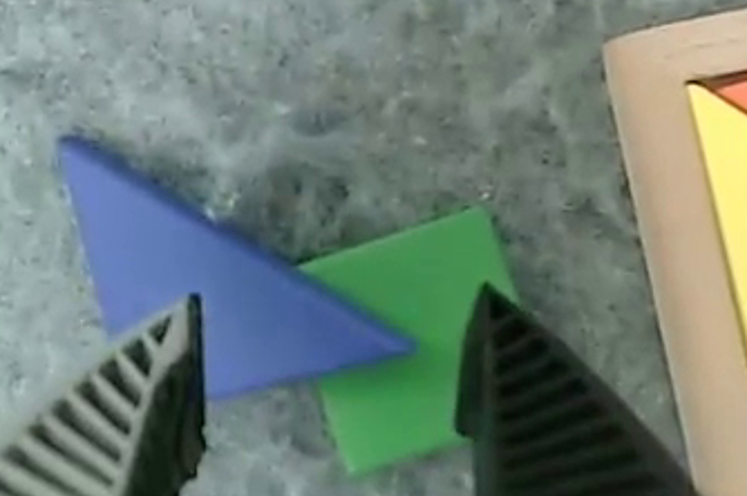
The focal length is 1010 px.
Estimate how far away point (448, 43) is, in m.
0.178
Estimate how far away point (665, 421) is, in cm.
17.6
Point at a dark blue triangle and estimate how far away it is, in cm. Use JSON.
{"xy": [276, 327], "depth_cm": 15.6}
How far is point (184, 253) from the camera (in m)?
0.161
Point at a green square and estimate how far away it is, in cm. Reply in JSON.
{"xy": [414, 278], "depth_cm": 16.5}
